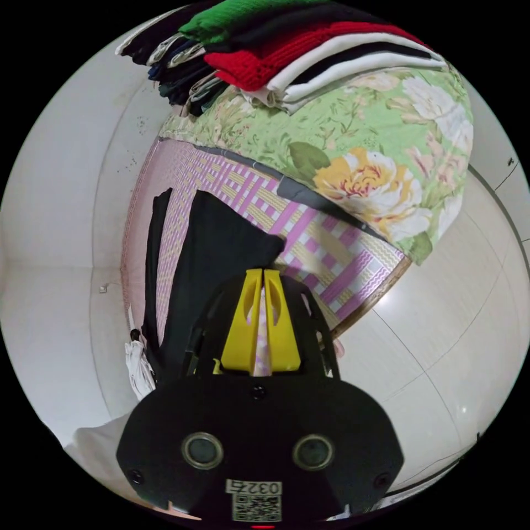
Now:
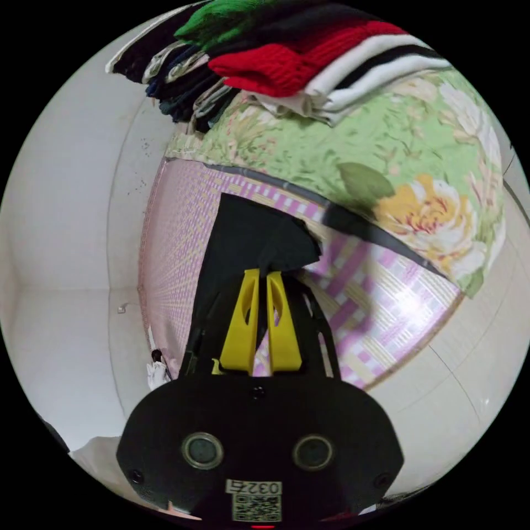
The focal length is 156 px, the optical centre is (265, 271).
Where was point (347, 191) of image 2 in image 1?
[294, 165]
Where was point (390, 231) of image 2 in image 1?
[329, 197]
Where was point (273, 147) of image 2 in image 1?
[247, 132]
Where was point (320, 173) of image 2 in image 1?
[277, 152]
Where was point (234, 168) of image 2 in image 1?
[217, 150]
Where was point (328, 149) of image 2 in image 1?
[284, 132]
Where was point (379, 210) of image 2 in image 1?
[317, 179]
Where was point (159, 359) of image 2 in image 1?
[137, 338]
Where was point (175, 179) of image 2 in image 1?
[165, 158]
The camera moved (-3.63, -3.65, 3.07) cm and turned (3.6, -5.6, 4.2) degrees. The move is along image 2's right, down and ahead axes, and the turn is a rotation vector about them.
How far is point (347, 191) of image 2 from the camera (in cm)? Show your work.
Match in image 1: (294, 165)
Lens distortion: too large to triangulate
Depth by eye ~ 12.1 cm
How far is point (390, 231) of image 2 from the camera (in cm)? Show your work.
Match in image 1: (329, 197)
Lens distortion: too large to triangulate
Depth by eye ~ 10.7 cm
